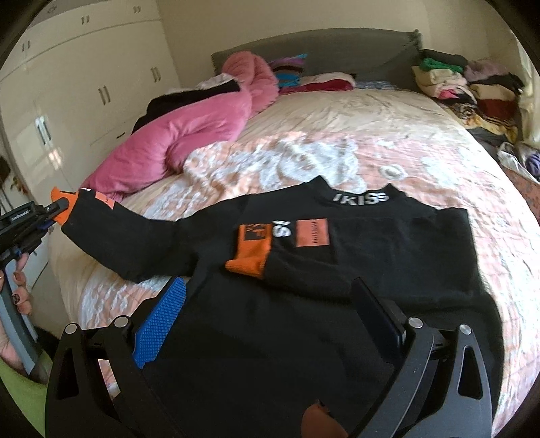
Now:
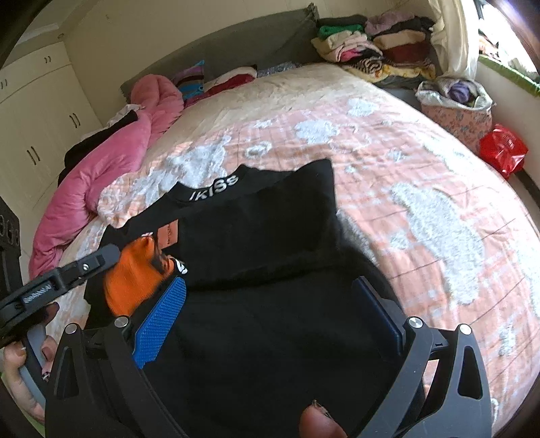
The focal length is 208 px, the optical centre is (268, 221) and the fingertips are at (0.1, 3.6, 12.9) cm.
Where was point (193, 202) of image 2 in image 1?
[338, 205]
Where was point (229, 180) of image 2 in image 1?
[379, 195]
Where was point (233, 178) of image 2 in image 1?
[383, 194]
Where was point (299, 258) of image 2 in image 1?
[454, 294]
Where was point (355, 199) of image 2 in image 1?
[480, 253]
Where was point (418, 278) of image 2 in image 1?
[510, 327]
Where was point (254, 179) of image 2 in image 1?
[405, 204]
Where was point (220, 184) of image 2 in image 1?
[372, 197]
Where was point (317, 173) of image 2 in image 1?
[464, 221]
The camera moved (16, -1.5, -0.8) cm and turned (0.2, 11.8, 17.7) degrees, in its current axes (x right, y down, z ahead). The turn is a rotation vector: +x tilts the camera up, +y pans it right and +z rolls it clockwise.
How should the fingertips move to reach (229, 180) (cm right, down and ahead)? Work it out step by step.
In image 1: (379, 195)
Lens distortion: too large to triangulate
Depth by eye ≈ 34.0 cm
Right of the camera ≈ -6.5 cm
Down from the camera ≈ -6.9 cm
From the fingertips = (right, down, depth) − fingertips = (-6.5, -6.9, 34.0) − (0.1, 3.6, 12.9) = (-6.6, -10.5, 21.1) cm
Between the fingers? no
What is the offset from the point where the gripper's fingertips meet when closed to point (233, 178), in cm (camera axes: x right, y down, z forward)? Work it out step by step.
In image 1: (383, 194)
Lens distortion: too large to triangulate
Depth by eye ≈ 34.1 cm
Right of the camera ≈ -5.8 cm
Down from the camera ≈ -7.3 cm
From the fingertips = (right, down, depth) − fingertips = (-5.8, -7.3, 34.1) − (0.1, 3.6, 12.9) = (-5.9, -10.9, 21.2) cm
Between the fingers? no
